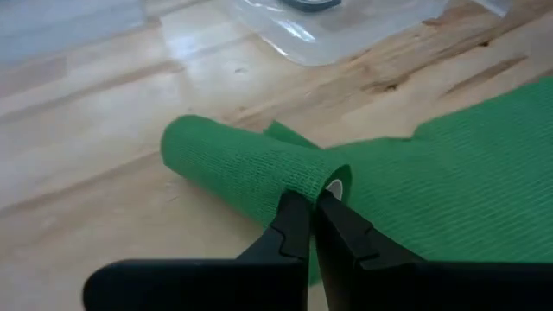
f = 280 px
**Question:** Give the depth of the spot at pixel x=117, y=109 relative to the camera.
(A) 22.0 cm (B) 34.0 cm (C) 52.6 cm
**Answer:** A

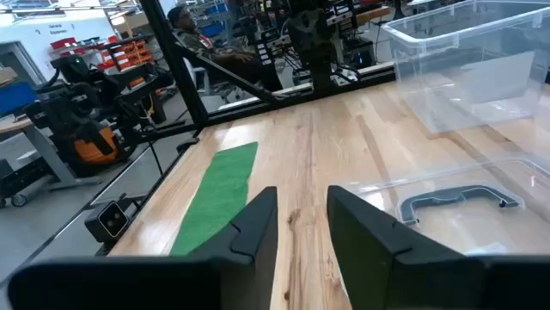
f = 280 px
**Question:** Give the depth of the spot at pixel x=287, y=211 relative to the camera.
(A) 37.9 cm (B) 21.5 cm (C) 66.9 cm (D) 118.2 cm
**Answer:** A

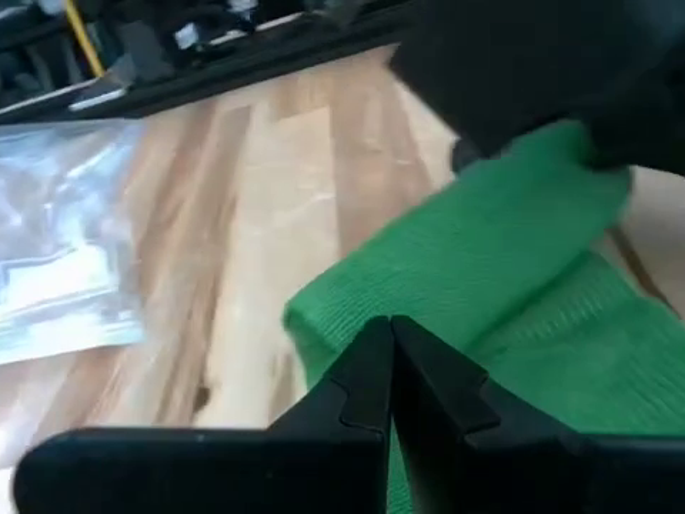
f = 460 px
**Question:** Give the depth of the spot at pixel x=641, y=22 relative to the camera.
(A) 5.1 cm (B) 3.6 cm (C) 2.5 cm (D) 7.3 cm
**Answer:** D

